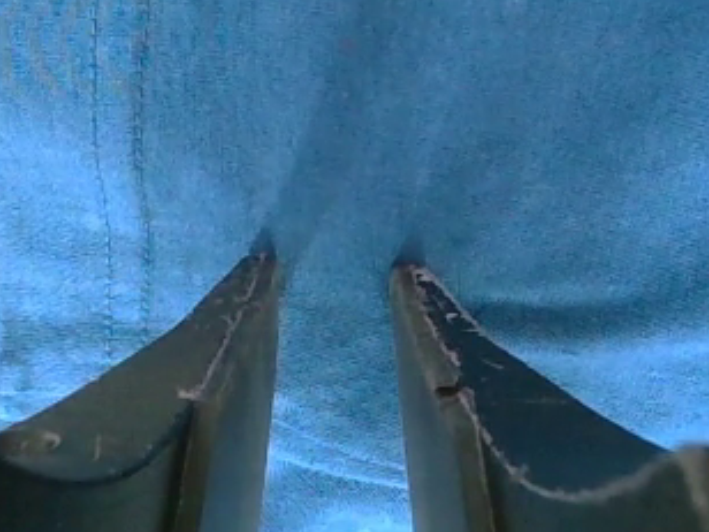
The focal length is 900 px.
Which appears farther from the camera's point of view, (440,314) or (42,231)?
(42,231)

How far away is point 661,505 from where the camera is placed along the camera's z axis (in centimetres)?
3.8

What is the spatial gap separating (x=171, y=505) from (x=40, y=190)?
0.096m

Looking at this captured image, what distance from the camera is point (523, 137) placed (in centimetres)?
13.2

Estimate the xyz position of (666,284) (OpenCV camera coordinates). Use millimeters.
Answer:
(48, 3, 139)

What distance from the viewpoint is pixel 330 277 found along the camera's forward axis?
6.05 inches

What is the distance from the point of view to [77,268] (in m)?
0.161

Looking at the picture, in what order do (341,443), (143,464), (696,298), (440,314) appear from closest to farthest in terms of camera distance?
(143,464) → (440,314) → (696,298) → (341,443)

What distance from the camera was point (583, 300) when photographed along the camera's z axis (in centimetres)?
14.4

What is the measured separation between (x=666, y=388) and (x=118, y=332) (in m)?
0.099

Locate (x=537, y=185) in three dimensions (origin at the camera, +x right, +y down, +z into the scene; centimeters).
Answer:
(2.8, -1.2, 13.6)

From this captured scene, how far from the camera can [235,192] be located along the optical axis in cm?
14.6

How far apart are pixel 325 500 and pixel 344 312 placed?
0.051m

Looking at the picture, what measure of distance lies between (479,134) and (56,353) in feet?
0.312

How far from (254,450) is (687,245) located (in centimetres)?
7.0

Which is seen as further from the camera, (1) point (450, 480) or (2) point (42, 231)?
(2) point (42, 231)

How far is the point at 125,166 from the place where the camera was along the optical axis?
14.5 cm

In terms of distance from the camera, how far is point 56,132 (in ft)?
0.471

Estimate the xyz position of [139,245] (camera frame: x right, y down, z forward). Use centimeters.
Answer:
(-3.7, -0.4, 15.5)

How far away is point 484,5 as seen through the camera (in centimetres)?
12.1

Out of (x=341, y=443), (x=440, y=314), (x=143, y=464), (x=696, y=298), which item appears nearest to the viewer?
(x=143, y=464)

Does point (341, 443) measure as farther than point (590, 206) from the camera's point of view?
Yes
